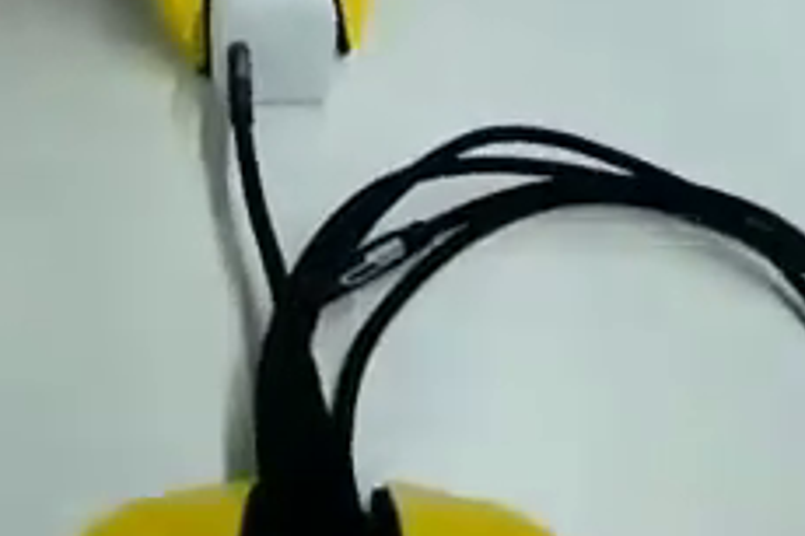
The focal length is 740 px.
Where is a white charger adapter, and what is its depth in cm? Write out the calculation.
Pixel: (271, 5)
Edge pixels: (211, 19), (337, 19)
Apparent size = 337 - 211 = 126 px
True size ≈ 3.6 cm
Depth = focal length × true size / apparent size = 740 × 3.6 / 126 = 21.1 cm
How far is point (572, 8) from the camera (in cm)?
28.8
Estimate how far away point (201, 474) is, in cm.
12.8
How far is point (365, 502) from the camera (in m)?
0.124
